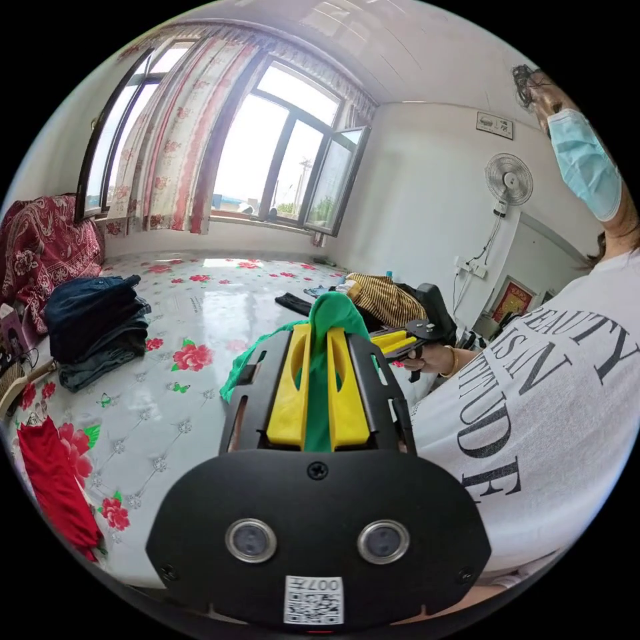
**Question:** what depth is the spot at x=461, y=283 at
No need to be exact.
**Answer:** Maybe 167 cm.

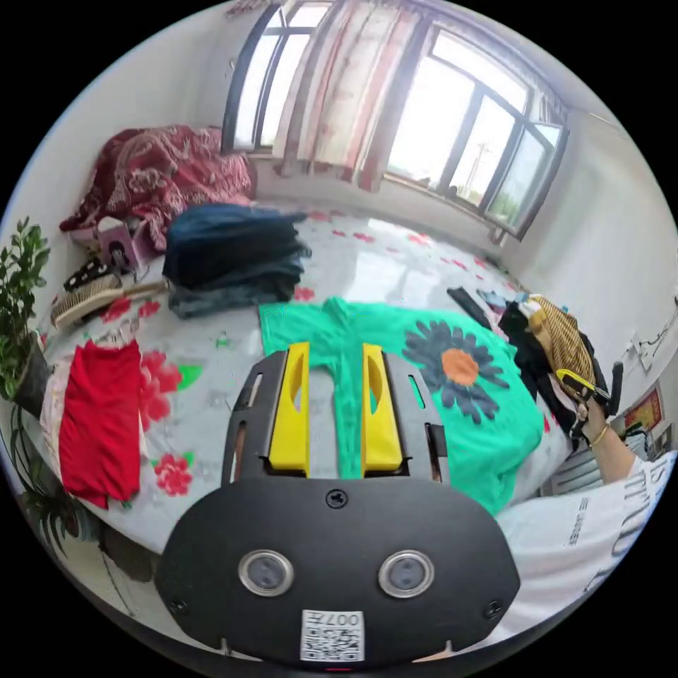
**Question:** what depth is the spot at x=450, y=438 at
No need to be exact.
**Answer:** Maybe 38 cm.

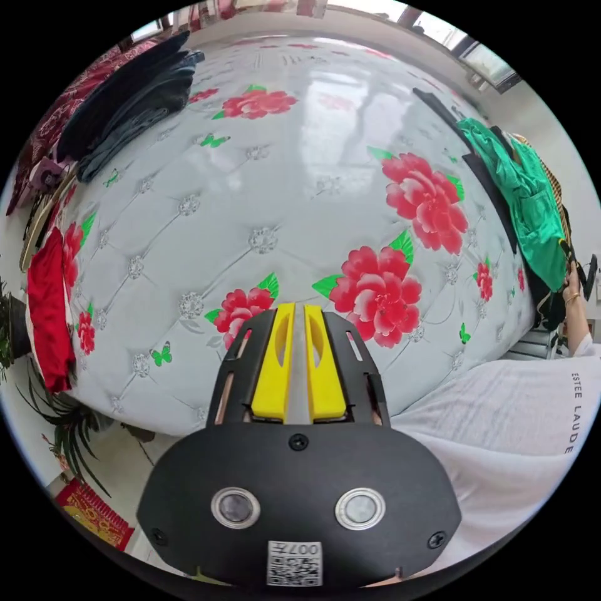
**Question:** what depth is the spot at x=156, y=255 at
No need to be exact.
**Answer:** Maybe 18 cm.

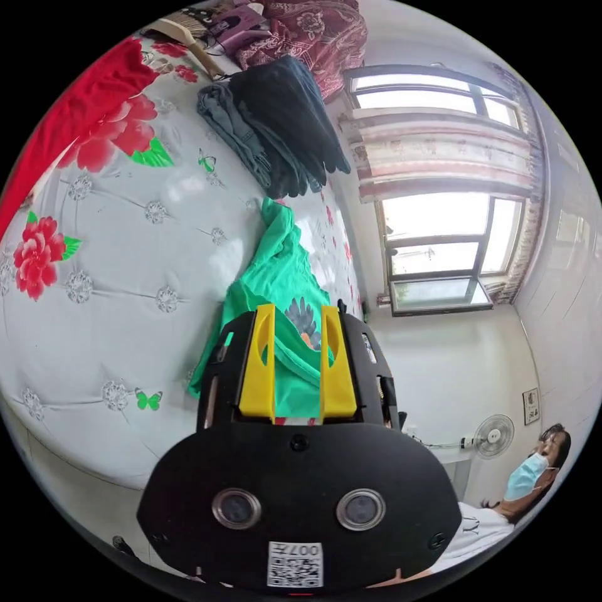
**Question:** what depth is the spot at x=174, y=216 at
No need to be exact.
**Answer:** Maybe 19 cm.

